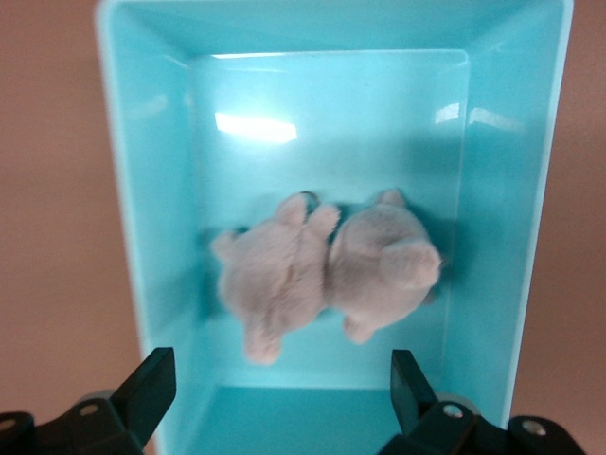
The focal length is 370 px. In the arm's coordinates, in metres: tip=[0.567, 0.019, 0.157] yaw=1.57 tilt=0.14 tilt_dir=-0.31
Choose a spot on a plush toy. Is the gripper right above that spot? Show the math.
Plush toy: pixel (322, 269)
Going straight down, the gripper lands at: (296, 290)
Gap right in the image ≈ 0.018 m
Gap up in the image ≈ 0.013 m
Image right, in the arm's axes = (cos(yaw), sin(yaw)) = (cos(1.57), sin(1.57)) = (0.001, 1.000)
Image up, in the arm's axes = (-sin(yaw), cos(yaw)) = (-1.000, 0.001)
Move = gap right × image right + gap up × image up = 0.018 × (0.001, 1.000) + 0.013 × (-1.000, 0.001) = (-0.013, 0.018) m
Goal = tip + move = (0.567, 0.019) + (-0.013, 0.018) = (0.554, 0.037) m
Length of the move = √((-0.013)² + 0.018²) = 0.022 m
Lined up (within 0.02 m)? 0.022 ≥ 0.02, so no
